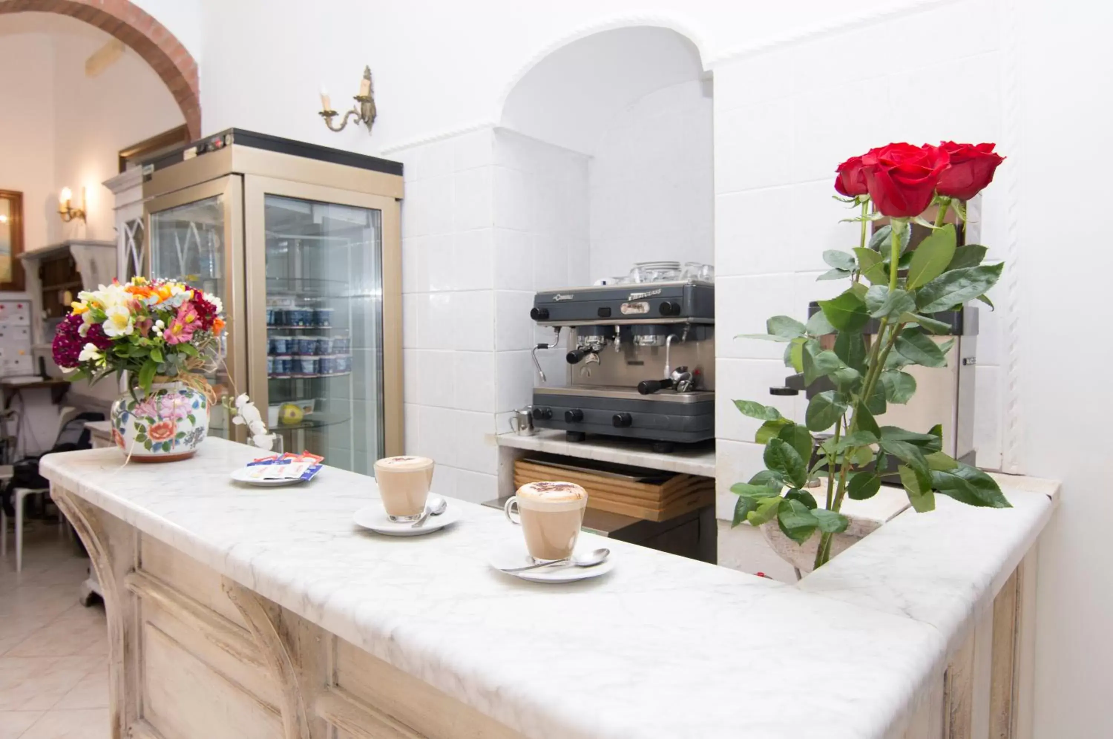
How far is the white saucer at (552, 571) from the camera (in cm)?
90.0
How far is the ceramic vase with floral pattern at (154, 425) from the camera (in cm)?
164.6
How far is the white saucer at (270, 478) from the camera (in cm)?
142.4
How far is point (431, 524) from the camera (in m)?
1.104
